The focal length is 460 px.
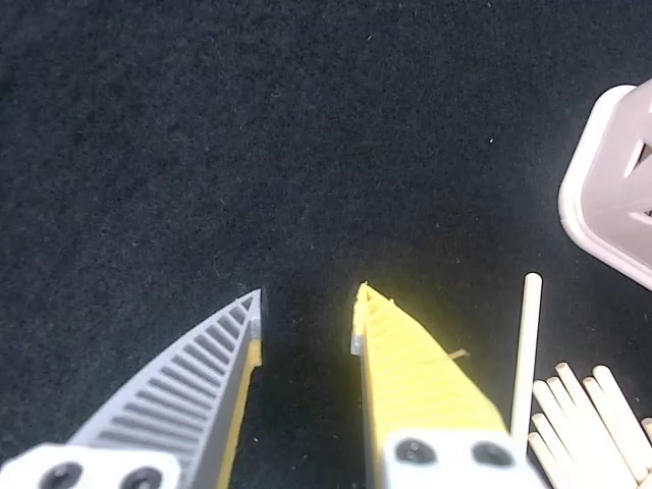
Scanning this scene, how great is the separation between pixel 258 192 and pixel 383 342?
0.069 meters

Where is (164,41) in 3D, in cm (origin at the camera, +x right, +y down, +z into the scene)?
(-5.0, -6.6, 15.6)

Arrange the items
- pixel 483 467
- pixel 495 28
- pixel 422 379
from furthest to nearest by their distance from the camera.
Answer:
pixel 495 28 → pixel 422 379 → pixel 483 467

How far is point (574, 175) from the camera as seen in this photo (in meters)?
0.172

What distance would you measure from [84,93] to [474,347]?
0.154m

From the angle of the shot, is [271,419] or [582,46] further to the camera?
[582,46]

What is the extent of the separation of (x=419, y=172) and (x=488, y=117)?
1.40 inches

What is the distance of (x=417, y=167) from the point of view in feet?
0.544

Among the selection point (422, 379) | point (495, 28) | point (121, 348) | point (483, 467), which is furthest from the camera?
point (495, 28)

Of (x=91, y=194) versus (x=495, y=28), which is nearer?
(x=91, y=194)

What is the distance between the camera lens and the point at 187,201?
0.150 metres

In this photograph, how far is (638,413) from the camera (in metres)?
0.167

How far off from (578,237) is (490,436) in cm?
12.0

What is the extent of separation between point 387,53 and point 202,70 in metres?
0.067

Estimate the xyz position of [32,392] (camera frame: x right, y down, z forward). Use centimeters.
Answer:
(-8.3, 4.5, 13.6)

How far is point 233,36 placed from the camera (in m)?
0.161

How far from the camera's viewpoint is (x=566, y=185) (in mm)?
173

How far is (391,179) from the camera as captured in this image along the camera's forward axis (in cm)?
16.4

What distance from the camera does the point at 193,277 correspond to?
147 mm

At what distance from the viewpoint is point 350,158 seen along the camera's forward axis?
162 mm

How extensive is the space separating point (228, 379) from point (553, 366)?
0.405ft

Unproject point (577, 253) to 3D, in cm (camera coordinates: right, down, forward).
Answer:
(9.7, 0.6, 17.2)

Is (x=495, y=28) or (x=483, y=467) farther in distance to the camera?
(x=495, y=28)
